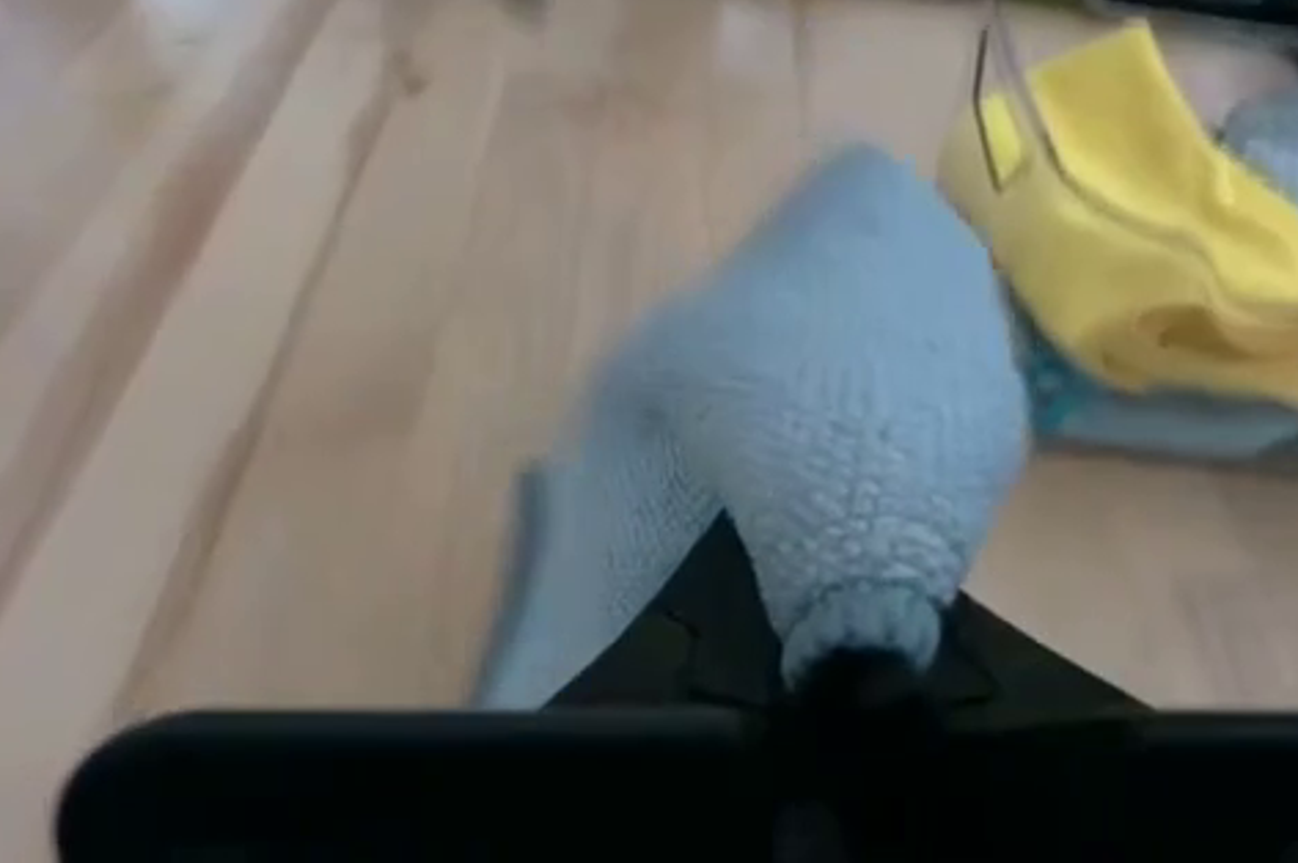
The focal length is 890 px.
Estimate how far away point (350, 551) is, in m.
0.260
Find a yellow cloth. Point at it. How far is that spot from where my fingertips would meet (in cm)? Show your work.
Where the fingertips would meet: at (776, 526), depth ≈ 10.9 cm
Yellow cloth: at (1189, 287), depth ≈ 26.2 cm
Forward = object depth - fingertip depth = 26.2 - 10.9 = 15.3 cm
Right of the fingertips ≈ 13.7 cm
Down from the fingertips ≈ -4.4 cm
Straight-line distance = √(forward² + right² + down²) = √(15.3² + 13.7² + (-4.4)²) = 21.0 cm
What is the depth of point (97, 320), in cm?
30.2
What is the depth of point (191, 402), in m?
0.285
